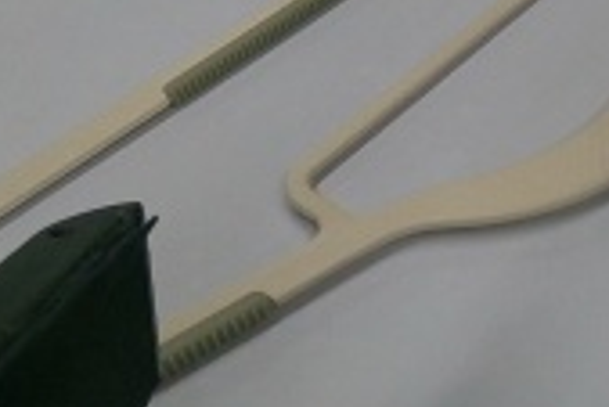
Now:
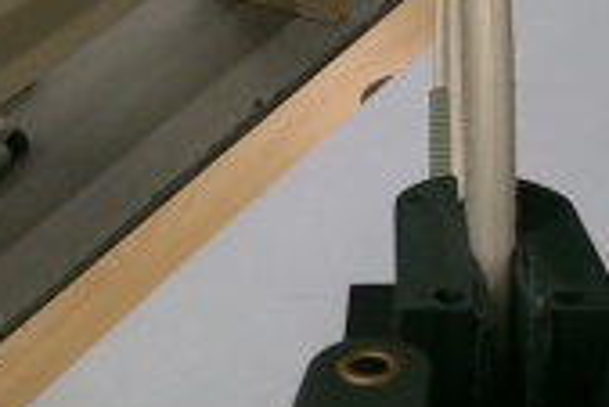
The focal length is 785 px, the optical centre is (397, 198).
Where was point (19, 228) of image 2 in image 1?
out of view
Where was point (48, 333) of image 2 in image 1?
out of view
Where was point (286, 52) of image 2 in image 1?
out of view
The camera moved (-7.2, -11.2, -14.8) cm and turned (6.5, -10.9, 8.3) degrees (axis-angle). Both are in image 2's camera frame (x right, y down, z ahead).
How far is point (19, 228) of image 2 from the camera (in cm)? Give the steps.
Same point in image 1: out of view, so can't triangulate
Depth by eye ~ 167.1 cm
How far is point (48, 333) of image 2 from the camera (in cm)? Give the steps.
Same point in image 1: out of view, so can't triangulate
Depth by eye ~ 55.1 cm
